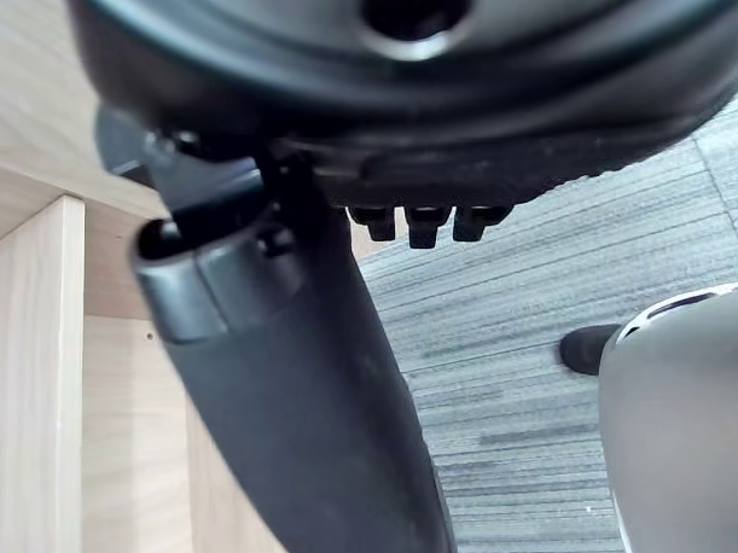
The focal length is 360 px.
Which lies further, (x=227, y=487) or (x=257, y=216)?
(x=227, y=487)

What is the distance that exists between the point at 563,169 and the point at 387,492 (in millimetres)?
64

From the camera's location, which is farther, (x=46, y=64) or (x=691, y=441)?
(x=46, y=64)

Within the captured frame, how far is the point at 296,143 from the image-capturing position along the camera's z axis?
0.053 m

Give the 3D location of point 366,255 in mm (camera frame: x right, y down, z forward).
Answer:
(-2, -40, 713)

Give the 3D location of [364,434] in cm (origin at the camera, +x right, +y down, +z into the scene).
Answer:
(-0.1, 2.7, 6.1)

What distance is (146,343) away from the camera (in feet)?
2.408

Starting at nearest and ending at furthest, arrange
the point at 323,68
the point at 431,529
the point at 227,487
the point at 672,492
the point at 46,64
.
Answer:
the point at 323,68, the point at 431,529, the point at 672,492, the point at 46,64, the point at 227,487

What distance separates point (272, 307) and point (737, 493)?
0.172 m

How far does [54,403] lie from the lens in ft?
0.954

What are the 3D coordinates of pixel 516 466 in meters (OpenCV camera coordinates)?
(0.223, 0.287, 0.541)

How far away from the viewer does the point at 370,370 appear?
62mm

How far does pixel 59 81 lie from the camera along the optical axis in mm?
237

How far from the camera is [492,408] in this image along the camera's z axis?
570 millimetres

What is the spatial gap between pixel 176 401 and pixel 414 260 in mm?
564

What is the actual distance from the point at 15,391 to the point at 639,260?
0.733 metres

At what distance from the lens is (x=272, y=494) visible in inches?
2.45

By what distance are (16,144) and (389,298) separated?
1.745 ft

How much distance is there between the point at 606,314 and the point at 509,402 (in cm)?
19.4

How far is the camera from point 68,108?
0.834 feet

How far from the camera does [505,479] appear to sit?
1.786 ft

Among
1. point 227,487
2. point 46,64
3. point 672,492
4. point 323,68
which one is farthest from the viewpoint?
point 227,487

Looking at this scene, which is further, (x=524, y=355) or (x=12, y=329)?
(x=524, y=355)
